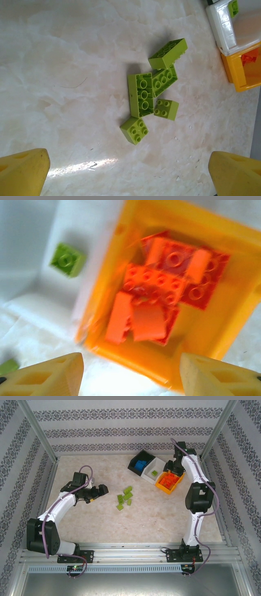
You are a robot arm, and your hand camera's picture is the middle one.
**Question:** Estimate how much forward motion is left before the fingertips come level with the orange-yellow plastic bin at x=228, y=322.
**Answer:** 3.8 cm

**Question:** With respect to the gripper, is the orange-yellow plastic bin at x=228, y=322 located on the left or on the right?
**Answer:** right

